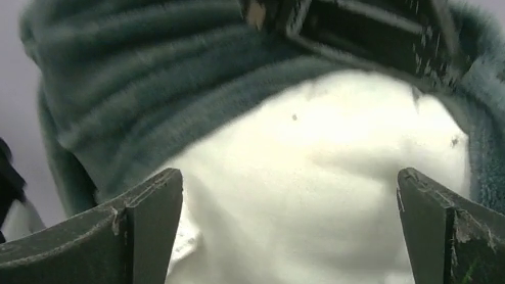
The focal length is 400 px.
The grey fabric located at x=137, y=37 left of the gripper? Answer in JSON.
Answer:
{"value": true}
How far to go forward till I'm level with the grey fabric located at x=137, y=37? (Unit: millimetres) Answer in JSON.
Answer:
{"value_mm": 77}
